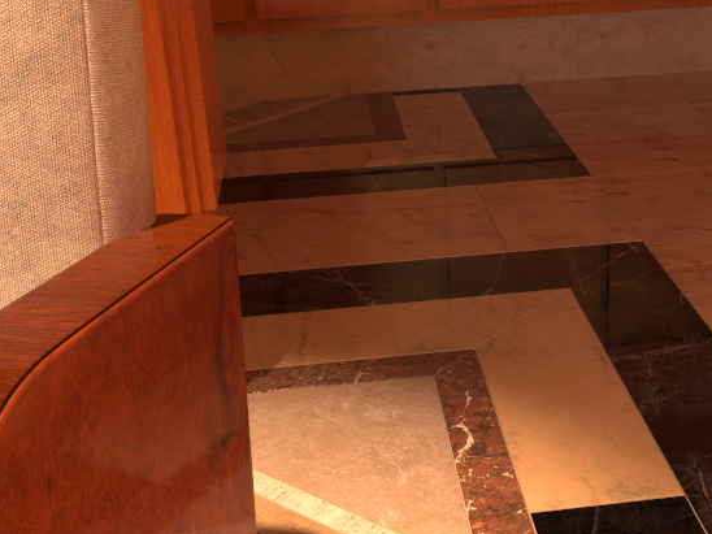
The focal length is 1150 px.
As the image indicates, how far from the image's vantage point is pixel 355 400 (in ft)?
6.86

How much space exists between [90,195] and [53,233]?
56 millimetres

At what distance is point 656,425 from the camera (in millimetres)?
1927

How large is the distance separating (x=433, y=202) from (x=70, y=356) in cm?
208

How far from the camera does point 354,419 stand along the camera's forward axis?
203cm

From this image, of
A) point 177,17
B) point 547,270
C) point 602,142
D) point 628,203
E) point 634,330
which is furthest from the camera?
point 602,142

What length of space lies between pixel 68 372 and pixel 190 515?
322 mm

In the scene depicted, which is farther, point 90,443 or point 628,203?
point 628,203

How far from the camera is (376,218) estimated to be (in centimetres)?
295

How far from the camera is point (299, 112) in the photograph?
3964 millimetres

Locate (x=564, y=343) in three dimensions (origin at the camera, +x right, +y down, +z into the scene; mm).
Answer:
(409, 151, 2233)

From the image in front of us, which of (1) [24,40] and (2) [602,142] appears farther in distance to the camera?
(2) [602,142]

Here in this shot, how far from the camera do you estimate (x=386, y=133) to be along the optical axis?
367cm

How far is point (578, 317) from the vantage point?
233 cm

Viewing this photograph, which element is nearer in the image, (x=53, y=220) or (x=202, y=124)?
(x=53, y=220)

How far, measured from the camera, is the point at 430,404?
206 centimetres

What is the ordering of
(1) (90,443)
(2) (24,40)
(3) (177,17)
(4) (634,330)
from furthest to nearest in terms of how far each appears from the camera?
(4) (634,330), (3) (177,17), (2) (24,40), (1) (90,443)

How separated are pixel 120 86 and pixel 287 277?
54.9 inches

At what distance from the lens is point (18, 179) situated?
1.26 meters

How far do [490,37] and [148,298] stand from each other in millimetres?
3136

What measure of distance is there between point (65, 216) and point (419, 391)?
3.20 feet

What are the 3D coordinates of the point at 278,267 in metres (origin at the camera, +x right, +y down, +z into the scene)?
(-0.18, 0.00, 2.70)

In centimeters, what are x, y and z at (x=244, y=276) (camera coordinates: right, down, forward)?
(-25, 2, 266)
